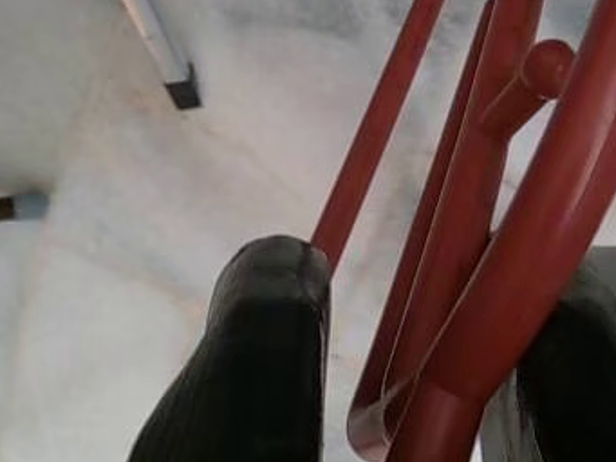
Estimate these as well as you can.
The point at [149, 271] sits 65.4 centimeters from the camera.
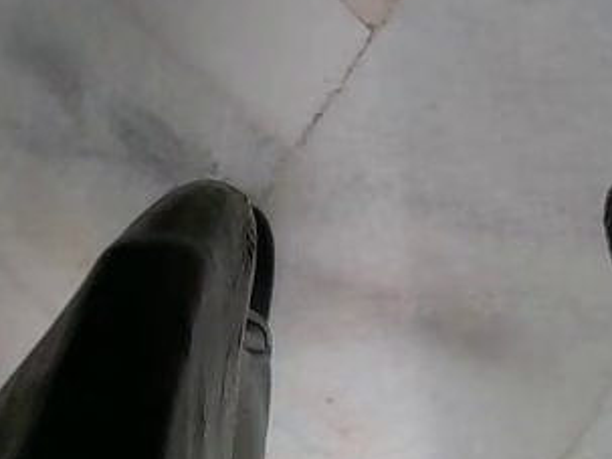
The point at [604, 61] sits 62.1 centimeters from the camera.
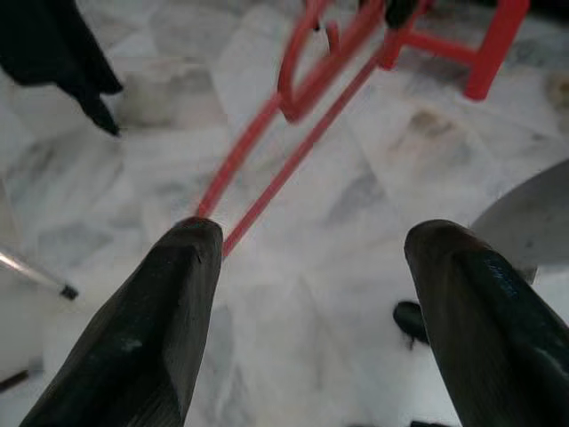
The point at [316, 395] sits 71.0 centimeters from the camera.
